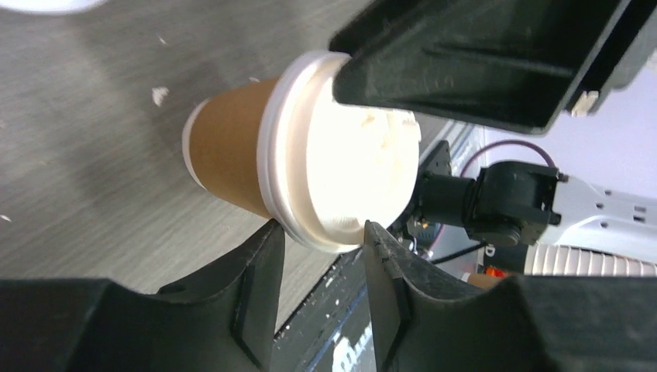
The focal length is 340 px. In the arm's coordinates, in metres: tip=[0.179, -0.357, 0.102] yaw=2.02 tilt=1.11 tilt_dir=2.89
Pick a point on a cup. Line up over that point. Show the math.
Cup: pixel (304, 158)
Where the gripper would land: (322, 228)
Gap right in the picture ~ -0.023 m
Gap up in the picture ~ 0.032 m
Picture right, in the arm's axes = (cos(yaw), sin(yaw)) = (cos(2.02), sin(2.02)) = (-0.434, 0.901)
Picture up, in the arm's axes = (-sin(yaw), cos(yaw)) = (-0.901, -0.434)
Move = gap right * picture right + gap up * picture up = -0.023 * (-0.434, 0.901) + 0.032 * (-0.901, -0.434) = (-0.019, -0.035) m
Target = tip + move = (0.179, -0.357) + (-0.019, -0.035) = (0.160, -0.392) m
Distance to move = sqrt((-0.019)**2 + (-0.035)**2) = 0.040 m
Lined up to begin with (within 0.02 m)? 0.040 >= 0.02, so no
